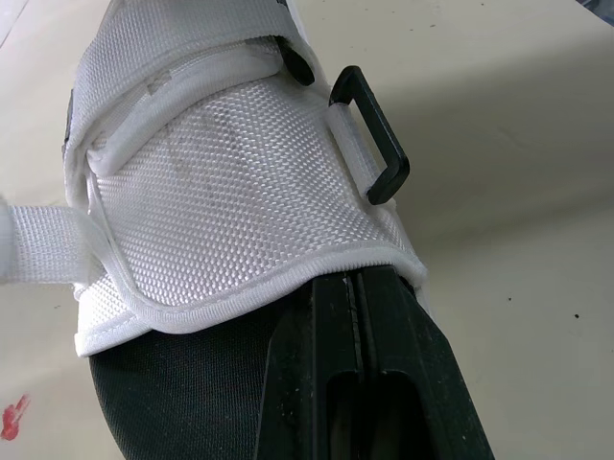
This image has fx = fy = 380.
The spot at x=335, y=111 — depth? Approximately 0.101 meters.
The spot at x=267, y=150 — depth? Approximately 0.094 meters.
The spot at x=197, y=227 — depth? Approximately 0.093 meters.
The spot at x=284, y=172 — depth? Approximately 0.091 meters.
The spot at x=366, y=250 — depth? Approximately 0.080 meters.
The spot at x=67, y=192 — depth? Approximately 0.125 meters.
